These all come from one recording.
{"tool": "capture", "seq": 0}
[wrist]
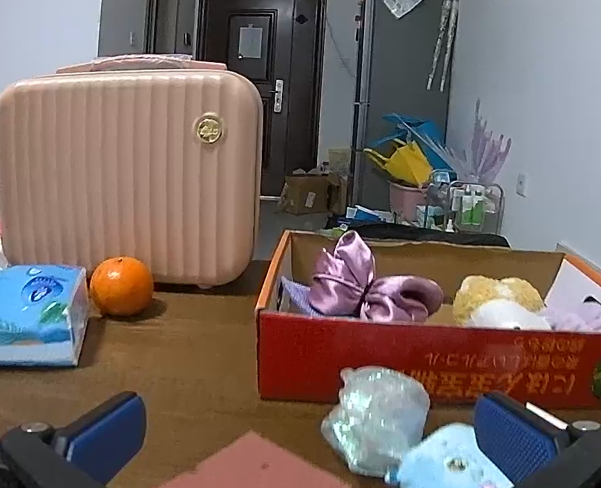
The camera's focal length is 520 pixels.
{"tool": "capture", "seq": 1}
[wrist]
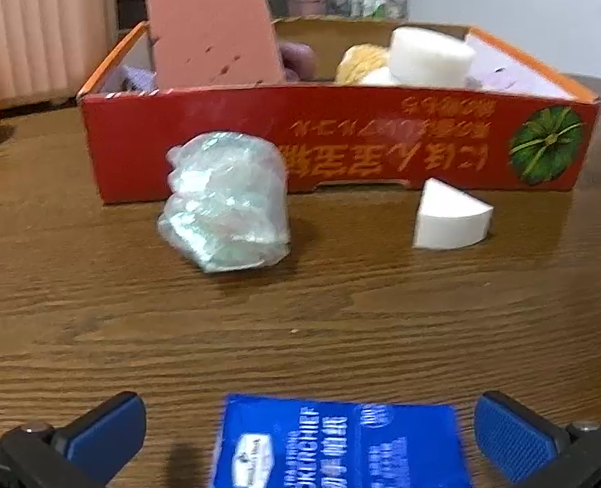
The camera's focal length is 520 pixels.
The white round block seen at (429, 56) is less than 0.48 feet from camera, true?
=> no
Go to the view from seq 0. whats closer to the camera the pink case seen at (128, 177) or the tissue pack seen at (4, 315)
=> the tissue pack
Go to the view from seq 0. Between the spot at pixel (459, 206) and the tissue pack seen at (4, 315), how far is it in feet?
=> around 6 feet
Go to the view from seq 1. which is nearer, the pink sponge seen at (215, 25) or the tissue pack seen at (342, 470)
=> the tissue pack
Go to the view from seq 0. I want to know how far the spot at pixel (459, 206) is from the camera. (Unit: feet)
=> around 7 feet
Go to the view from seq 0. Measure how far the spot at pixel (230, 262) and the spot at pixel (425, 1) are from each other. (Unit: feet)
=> around 9 feet
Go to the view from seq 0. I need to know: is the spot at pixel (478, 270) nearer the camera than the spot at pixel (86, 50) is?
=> yes
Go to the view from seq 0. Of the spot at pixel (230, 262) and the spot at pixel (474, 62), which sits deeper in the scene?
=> the spot at pixel (474, 62)
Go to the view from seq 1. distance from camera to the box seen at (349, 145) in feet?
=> around 1 foot
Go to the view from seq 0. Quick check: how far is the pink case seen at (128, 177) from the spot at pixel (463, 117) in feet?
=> around 8 feet
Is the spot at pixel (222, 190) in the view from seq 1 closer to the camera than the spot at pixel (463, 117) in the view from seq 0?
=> yes
